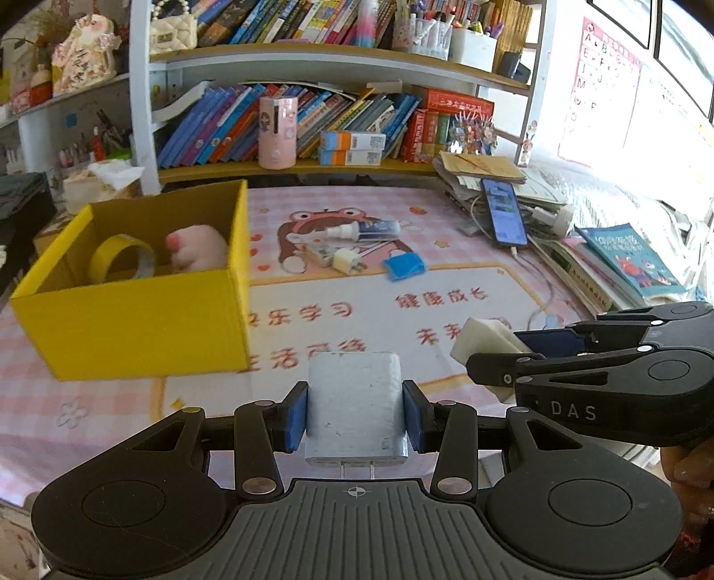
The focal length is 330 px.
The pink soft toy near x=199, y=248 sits 35.2 cm from the camera.
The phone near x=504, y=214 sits 58.0 cm from the camera.
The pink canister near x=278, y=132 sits 61.8 cm from the camera.
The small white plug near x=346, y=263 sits 44.2 cm from the camera.
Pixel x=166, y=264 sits 42.6 cm from the camera.
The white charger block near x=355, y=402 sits 13.3 cm from the camera.
